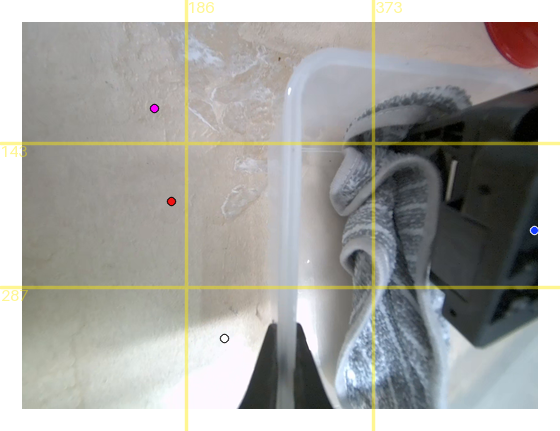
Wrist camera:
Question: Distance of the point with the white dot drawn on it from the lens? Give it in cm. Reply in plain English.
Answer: The camera is separated from the point with the white dot drawn on it by 13.0 centimetres.

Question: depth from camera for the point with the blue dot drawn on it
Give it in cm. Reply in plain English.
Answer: In camera coordinates, the point with the blue dot drawn on it has a depth of 6.0 centimetres.

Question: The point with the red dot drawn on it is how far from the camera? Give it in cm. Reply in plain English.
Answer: From where the picture was taken, the point with the red dot drawn on it is about 12.6 centimetres away.

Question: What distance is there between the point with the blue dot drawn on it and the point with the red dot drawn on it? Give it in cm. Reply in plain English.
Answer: The distance from the point with the blue dot drawn on it to the point with the red dot drawn on it is 15.0 centimetres.

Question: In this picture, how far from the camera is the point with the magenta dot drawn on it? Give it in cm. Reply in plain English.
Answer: Along the camera's viewing axis, the point with the magenta dot drawn on it is 12.5 centimetres out.

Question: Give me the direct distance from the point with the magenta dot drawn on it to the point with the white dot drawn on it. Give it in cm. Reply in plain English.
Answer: As the crow flies, the point with the magenta dot drawn on it to the point with the white dot drawn on it is 13.1 centimetres.

